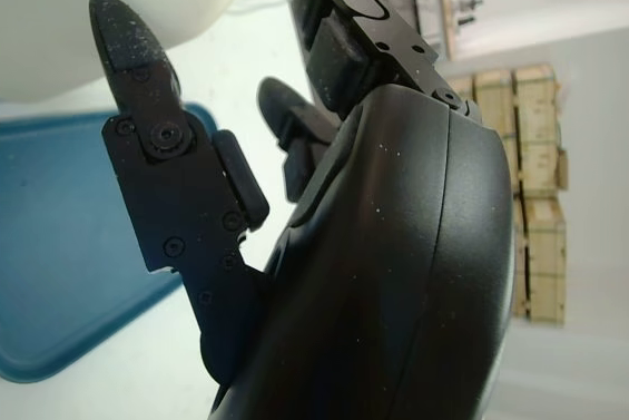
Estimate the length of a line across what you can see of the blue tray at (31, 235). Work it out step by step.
True size: about 15.2 cm
Edges: (5, 122), (94, 347)
Size in pixels = sqrt((94 - 5)^2 + (347 - 122)^2) = 242 px
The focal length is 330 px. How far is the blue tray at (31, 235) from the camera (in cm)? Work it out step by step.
Depth = focal length * true size / size in pixels = 330 * 15.2 / 242 = 20.7 cm
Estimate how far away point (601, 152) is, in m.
2.456
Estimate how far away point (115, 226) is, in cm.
24.5
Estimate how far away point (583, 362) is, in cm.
271.1
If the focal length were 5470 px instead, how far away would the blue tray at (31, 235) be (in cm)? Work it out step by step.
Depth = focal length * true size / size in pixels = 5470 * 15.2 / 242 = 343.6 cm
